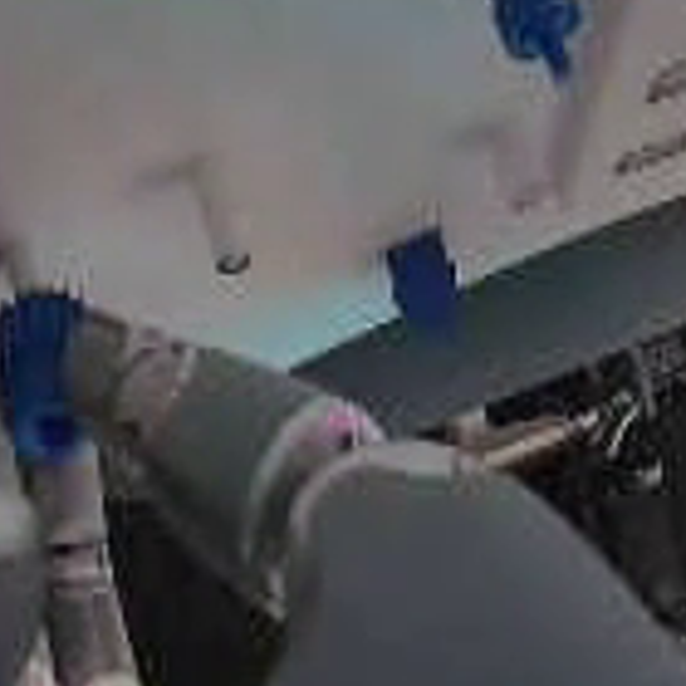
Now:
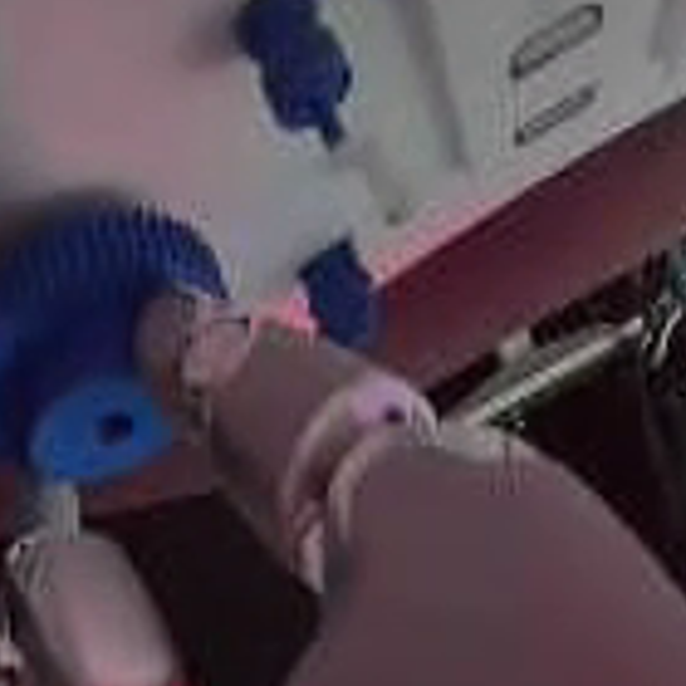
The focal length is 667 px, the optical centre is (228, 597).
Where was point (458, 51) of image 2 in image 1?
[627, 52]
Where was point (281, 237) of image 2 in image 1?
[378, 210]
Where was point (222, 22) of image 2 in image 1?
out of view
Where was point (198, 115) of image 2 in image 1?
[409, 20]
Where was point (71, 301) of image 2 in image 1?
moved
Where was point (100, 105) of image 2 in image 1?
out of view
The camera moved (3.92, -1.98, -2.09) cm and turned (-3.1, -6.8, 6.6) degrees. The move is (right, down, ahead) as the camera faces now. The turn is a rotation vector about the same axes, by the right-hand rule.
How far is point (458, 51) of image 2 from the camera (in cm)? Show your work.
Match in image 1: (627, 52)
Lens distortion: too large to triangulate
Estimated depth ~ 12.0 cm
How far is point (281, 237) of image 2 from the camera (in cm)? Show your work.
Match in image 1: (378, 210)
Lens distortion: too large to triangulate
Estimated depth ~ 17.9 cm
